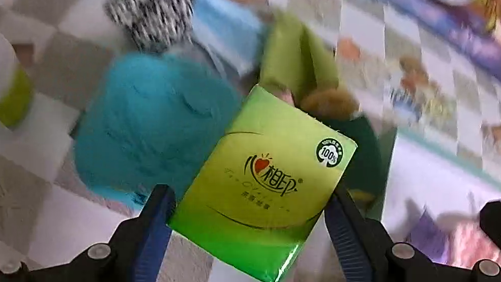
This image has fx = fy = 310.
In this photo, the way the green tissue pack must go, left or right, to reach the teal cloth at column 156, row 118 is left.
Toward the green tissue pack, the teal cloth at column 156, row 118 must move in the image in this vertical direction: down.
